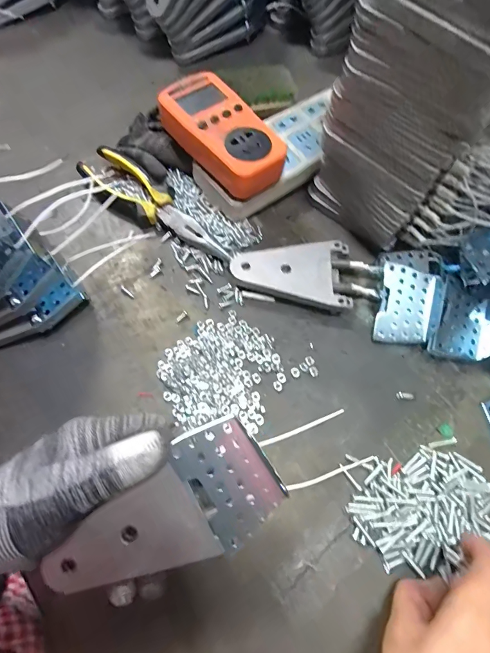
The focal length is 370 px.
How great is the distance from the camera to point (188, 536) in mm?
211

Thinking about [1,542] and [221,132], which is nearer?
[1,542]

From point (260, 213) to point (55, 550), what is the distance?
32.7 cm

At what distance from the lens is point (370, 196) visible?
1.096 feet

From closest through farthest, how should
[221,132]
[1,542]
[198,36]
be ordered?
[1,542], [221,132], [198,36]

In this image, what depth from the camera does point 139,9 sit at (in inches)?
19.12

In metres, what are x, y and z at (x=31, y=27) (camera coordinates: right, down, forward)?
(-0.311, -0.435, 0.540)

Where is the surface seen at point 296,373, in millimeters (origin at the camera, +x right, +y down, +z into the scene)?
(44, 40, 316)

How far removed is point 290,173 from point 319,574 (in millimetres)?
344

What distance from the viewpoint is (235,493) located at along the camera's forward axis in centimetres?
21.4

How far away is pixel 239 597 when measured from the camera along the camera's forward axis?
252mm

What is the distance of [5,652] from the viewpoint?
25.4 cm

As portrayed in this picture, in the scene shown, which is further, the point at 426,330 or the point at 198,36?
the point at 198,36

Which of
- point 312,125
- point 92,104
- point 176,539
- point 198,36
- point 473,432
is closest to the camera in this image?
point 176,539

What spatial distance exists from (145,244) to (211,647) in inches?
12.84

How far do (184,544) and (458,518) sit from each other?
19.9 cm

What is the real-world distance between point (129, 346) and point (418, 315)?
0.257 meters

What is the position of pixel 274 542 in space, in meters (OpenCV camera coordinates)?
(0.021, 0.156, 0.268)

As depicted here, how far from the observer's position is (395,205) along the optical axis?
319mm

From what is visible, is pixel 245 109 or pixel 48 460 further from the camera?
pixel 245 109

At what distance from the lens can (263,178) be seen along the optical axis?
1.104 feet

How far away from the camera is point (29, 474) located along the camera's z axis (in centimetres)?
18.7

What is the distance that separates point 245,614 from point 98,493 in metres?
0.143
